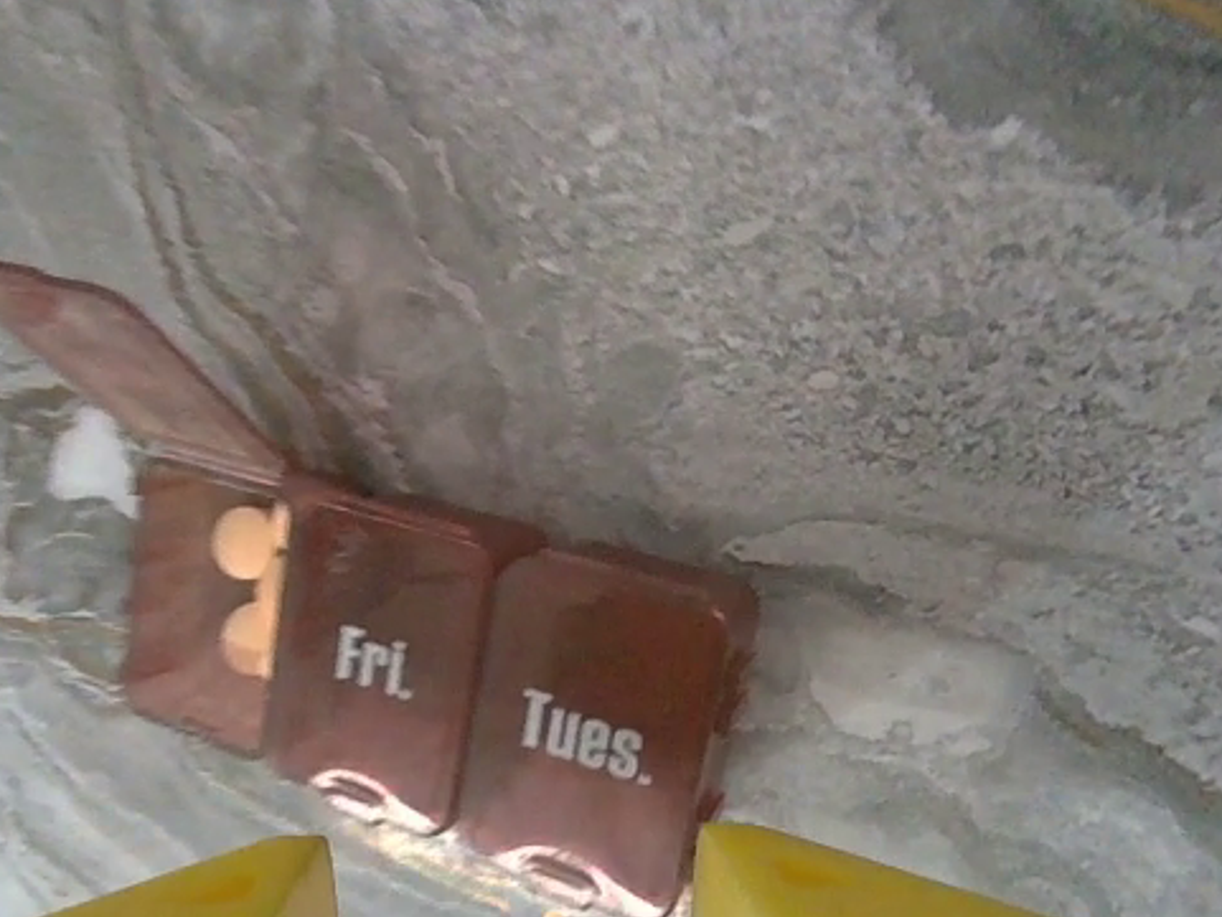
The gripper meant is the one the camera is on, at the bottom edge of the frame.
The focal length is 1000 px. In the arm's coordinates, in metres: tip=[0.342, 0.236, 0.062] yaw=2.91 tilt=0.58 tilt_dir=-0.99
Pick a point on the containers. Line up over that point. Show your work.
Containers: pixel (453, 666)
Going straight down, the gripper lands at: (604, 794)
Error right in the image ≈ -0.019 m
Error up in the image ≈ 0.013 m
Image right, in the arm's axes = (cos(yaw), sin(yaw)) = (cos(2.91), sin(2.91)) = (-0.973, 0.230)
Image up, in the arm's axes = (-sin(yaw), cos(yaw)) = (-0.230, -0.973)
Move = error right × image right + error up × image up = -0.019 × (-0.973, 0.230) + 0.013 × (-0.230, -0.973) = (0.015, -0.017) m
New position = tip + move = (0.342, 0.236) + (0.015, -0.017) = (0.357, 0.219) m
Distance to move = √(0.015² + (-0.017)²) = 0.023 m
Lined up before moving (within 0.02 m)? 0.023 ≥ 0.02, so no
